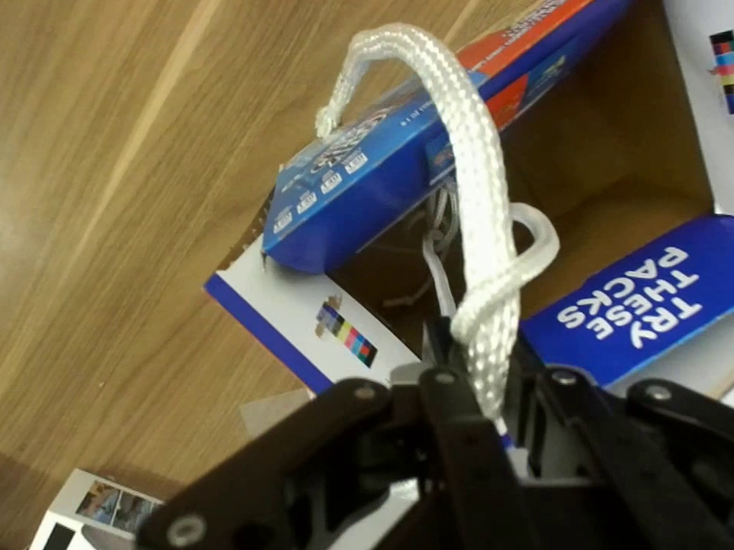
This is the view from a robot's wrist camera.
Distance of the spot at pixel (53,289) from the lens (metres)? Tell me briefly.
Along the camera's viewing axis, the spot at pixel (53,289) is 0.485 metres out.
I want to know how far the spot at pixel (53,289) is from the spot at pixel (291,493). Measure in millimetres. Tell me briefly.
The distance from the spot at pixel (53,289) to the spot at pixel (291,493) is 470 millimetres.
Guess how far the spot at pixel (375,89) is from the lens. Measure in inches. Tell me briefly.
The spot at pixel (375,89) appears at a camera distance of 17.4 inches.
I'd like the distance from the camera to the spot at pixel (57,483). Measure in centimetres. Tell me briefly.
In camera coordinates, the spot at pixel (57,483) has a depth of 54.9 centimetres.
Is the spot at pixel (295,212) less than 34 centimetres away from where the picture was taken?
yep
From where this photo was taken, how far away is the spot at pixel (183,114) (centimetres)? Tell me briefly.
From the viewpoint of this photo, the spot at pixel (183,114) is 44.5 centimetres away.
